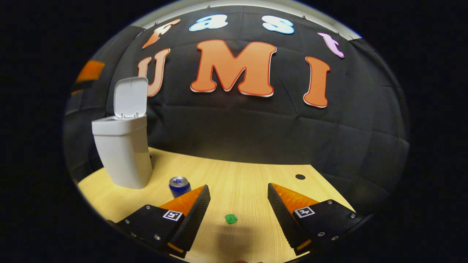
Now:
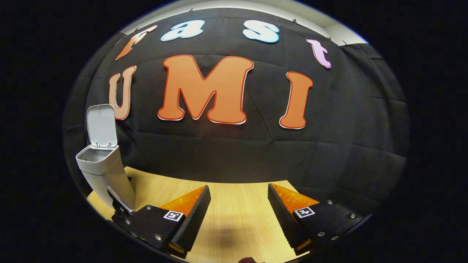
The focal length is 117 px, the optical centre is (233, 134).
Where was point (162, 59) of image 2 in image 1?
[194, 44]
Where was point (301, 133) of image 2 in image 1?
[324, 113]
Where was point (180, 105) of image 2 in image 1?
[213, 78]
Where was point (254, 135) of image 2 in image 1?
[281, 109]
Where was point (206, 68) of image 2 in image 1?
[236, 50]
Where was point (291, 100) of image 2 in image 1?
[312, 80]
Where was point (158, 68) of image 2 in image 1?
[191, 50]
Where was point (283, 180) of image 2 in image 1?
[307, 164]
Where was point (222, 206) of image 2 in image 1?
[246, 183]
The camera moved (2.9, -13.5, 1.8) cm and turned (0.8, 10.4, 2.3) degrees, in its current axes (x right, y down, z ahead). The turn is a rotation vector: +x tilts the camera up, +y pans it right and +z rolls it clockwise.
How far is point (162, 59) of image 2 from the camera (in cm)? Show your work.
Match in image 1: (194, 44)
Lens distortion: too large to triangulate
Depth by eye ~ 34.5 cm
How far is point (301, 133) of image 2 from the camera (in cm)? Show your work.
Match in image 1: (324, 113)
Lens distortion: too large to triangulate
Depth by eye ~ 54.0 cm
